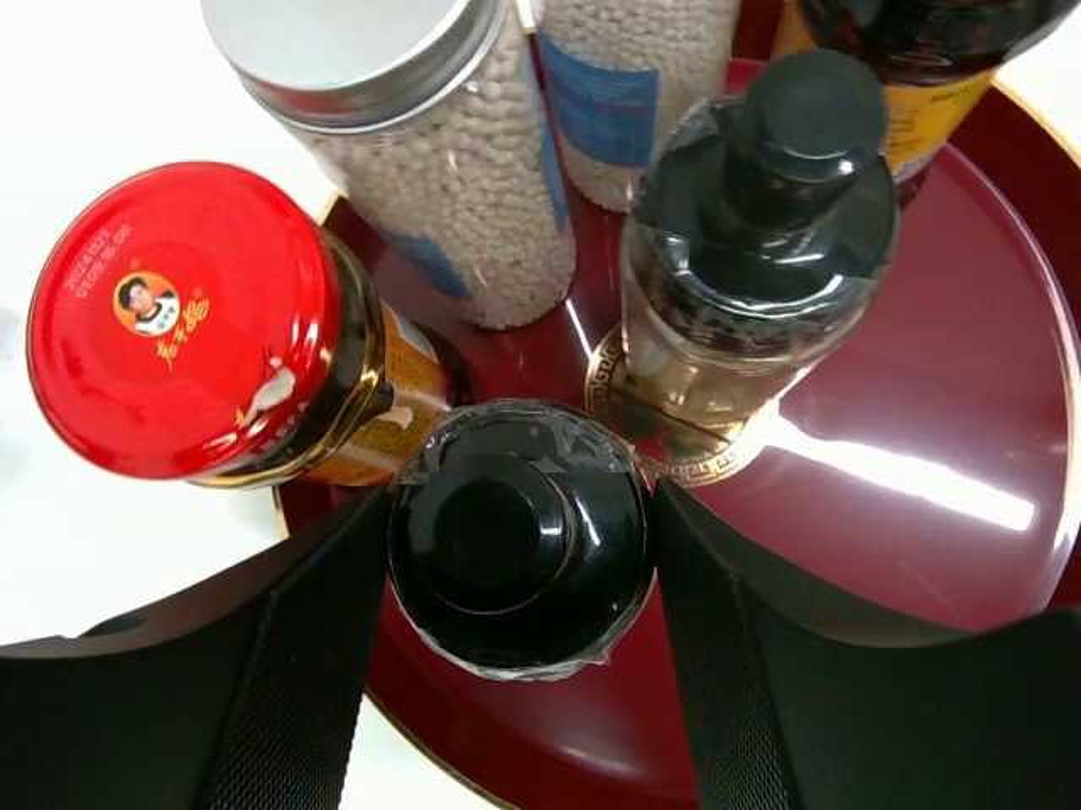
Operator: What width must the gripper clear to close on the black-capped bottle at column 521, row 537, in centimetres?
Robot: Maybe 5.0 centimetres.
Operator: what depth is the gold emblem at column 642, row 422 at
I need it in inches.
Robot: Maybe 9.7 inches.
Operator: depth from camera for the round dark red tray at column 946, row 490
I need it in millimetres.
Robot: I'd say 229 millimetres.
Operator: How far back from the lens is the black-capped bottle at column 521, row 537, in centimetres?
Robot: Around 11.1 centimetres.
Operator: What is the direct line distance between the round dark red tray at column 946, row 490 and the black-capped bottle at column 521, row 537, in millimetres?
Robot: Estimated: 186 millimetres.
